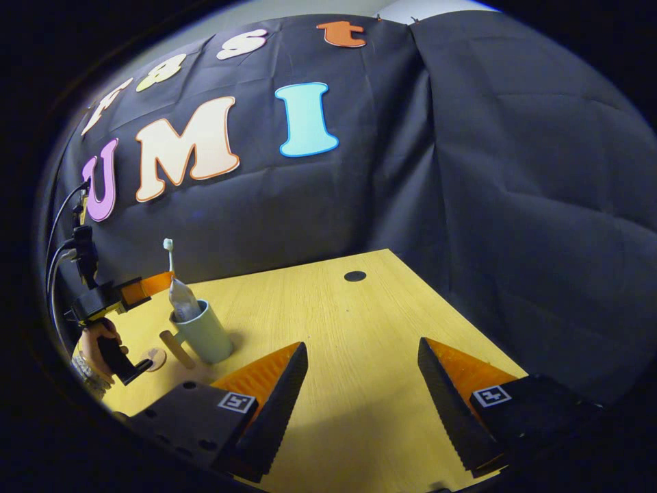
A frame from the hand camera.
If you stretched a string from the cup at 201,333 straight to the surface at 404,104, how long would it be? About 0.910 m, straight-line.
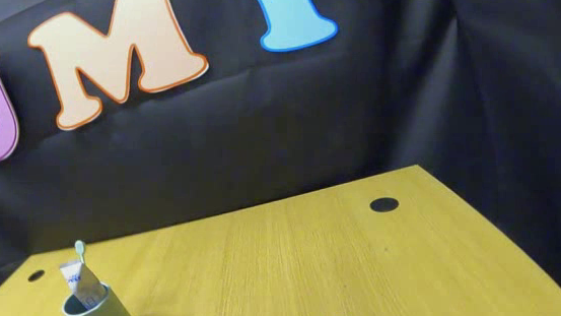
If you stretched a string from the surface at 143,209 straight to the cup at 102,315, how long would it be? About 0.407 m, straight-line.
